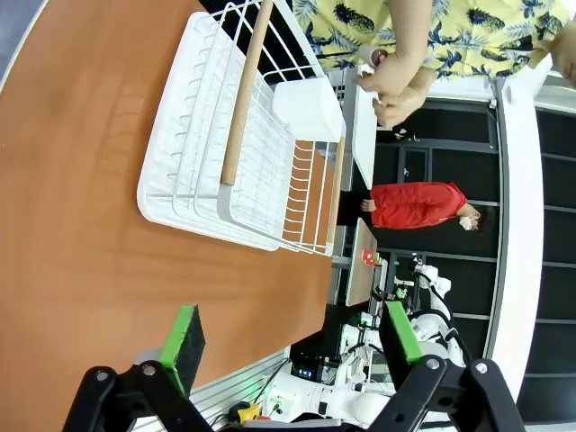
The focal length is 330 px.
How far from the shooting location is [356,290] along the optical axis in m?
2.286

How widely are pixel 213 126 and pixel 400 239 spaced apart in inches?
179.68

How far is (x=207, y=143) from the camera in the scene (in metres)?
0.443

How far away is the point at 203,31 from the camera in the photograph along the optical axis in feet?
1.394

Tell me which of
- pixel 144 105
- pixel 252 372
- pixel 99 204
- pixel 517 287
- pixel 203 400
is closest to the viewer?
pixel 99 204

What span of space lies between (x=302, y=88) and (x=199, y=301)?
0.411 metres

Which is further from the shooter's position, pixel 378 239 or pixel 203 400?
pixel 378 239

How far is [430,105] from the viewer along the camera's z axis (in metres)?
5.076

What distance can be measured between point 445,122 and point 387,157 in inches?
47.60

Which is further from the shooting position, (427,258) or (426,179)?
(426,179)

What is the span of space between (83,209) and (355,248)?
197.6 centimetres

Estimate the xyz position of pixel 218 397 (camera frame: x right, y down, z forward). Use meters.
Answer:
(-0.170, 0.432, 0.708)

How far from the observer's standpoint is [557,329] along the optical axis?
121.39 inches

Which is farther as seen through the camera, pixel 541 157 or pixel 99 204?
pixel 541 157

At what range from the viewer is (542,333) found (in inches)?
125.09

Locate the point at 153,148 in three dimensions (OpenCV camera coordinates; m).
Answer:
(-0.160, -0.086, 0.361)

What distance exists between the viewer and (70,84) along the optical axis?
0.831 feet

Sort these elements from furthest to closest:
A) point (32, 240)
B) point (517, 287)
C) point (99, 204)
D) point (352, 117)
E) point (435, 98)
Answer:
point (435, 98) > point (517, 287) > point (352, 117) > point (99, 204) > point (32, 240)

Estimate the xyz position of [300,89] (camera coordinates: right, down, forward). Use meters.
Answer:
(0.023, -0.242, 0.568)

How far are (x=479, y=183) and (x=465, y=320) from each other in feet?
6.769

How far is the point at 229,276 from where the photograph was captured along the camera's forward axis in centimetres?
56.8

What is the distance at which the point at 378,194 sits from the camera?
255.5cm

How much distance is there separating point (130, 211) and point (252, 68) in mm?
213
